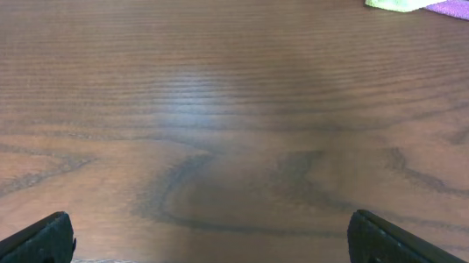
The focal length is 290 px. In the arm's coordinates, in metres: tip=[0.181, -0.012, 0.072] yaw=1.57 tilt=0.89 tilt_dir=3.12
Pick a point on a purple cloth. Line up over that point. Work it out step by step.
Purple cloth: pixel (465, 10)
Spot straight below the gripper: (202, 250)
Error right in the image ≈ 0.238 m
Error up in the image ≈ 0.204 m
Image right, in the arm's axes = (cos(yaw), sin(yaw)) = (cos(1.57), sin(1.57)) = (0.001, 1.000)
Image up, in the arm's axes = (-sin(yaw), cos(yaw)) = (-1.000, 0.001)
Move = error right × image right + error up × image up = 0.238 × (0.001, 1.000) + 0.204 × (-1.000, 0.001) = (-0.204, 0.238) m
Goal = tip + move = (0.181, -0.012) + (-0.204, 0.238) = (-0.023, 0.226) m
Distance to move = √((-0.204)² + 0.238²) = 0.313 m
Lined up before the move (within 0.02 m)? 0.313 ≥ 0.02, so no
